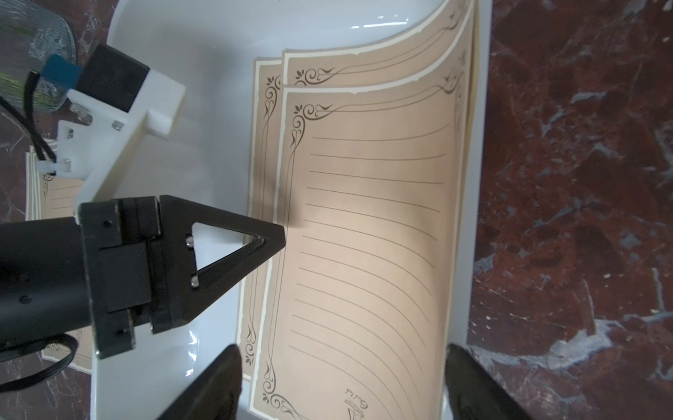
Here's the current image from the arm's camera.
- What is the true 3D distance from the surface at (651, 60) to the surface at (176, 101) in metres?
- That's roughly 0.254 m.
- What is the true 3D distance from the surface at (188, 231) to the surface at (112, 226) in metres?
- That's roughly 0.033 m.
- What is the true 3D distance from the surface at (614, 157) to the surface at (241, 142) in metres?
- That's roughly 0.250 m.
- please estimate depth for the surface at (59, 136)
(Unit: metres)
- 0.147 m.
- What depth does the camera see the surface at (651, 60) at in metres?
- I'd estimate 0.129 m.
